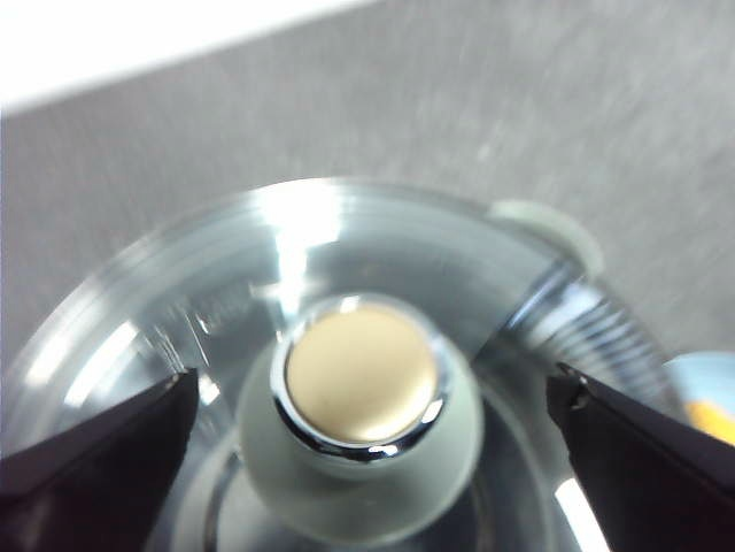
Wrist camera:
the pale green knob at pixel (358, 415) in-plane end effector correction = 0.4 cm left, 0.7 cm down
